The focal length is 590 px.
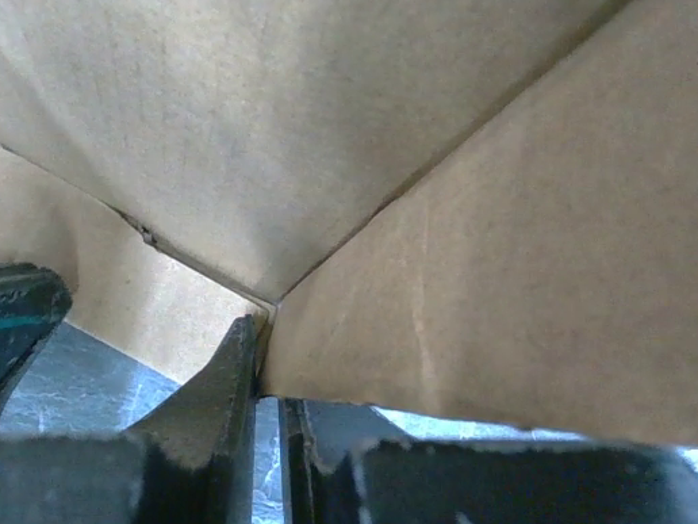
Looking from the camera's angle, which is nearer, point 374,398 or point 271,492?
point 374,398

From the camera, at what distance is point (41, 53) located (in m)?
0.09

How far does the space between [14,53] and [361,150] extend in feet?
0.23

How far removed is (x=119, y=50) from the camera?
0.08 m

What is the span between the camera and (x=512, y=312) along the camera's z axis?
56 mm

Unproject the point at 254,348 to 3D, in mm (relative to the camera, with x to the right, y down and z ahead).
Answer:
(-21, 19, 128)

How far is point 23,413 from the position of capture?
142 mm

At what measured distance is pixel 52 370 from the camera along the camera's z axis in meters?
0.14

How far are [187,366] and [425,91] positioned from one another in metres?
0.11

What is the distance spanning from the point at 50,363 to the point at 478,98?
130mm

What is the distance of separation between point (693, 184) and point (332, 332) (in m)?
0.06

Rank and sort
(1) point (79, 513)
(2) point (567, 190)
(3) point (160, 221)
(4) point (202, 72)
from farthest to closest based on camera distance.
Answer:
(3) point (160, 221) → (4) point (202, 72) → (2) point (567, 190) → (1) point (79, 513)

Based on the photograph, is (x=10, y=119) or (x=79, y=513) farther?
(x=10, y=119)

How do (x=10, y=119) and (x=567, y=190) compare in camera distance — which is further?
(x=10, y=119)

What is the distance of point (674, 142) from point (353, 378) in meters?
0.05

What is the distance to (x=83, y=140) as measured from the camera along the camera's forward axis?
0.12 m

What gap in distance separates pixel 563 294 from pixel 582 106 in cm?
1.8

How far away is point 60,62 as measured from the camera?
9.4 cm

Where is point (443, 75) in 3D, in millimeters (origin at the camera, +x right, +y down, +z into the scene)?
(10, -20, 63)

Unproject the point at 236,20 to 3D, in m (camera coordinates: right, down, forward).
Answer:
(-0.013, -0.028, 0.068)

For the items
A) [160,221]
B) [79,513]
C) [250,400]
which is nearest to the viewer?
[79,513]

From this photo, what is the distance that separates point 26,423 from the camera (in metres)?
0.14

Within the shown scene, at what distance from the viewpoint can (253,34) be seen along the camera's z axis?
6.8 centimetres
